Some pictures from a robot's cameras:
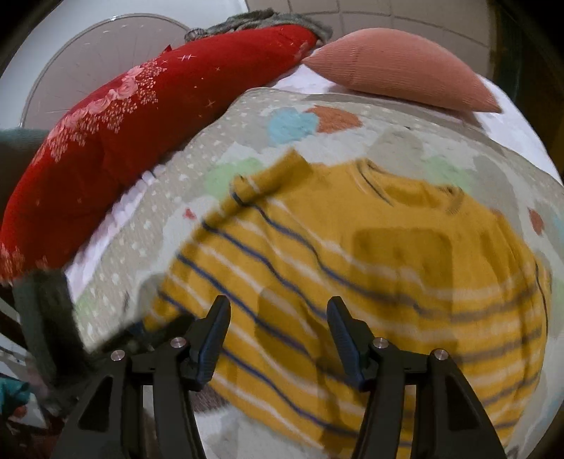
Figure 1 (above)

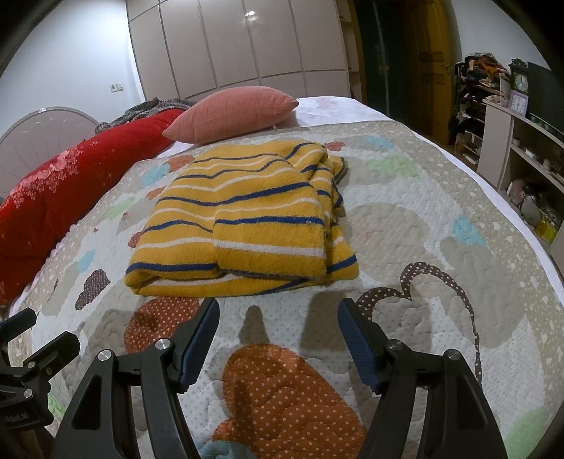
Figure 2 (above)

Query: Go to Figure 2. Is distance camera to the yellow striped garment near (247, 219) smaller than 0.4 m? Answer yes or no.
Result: Yes.
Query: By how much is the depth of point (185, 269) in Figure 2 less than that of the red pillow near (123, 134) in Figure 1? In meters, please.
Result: 0.129 m.
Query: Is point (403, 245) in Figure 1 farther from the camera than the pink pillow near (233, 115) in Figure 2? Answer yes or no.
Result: No.
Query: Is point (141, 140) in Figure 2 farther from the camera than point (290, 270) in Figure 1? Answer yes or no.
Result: Yes.
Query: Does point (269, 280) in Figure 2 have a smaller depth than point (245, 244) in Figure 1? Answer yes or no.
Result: Yes.
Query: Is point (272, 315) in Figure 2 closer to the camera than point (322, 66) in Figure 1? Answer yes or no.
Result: Yes.
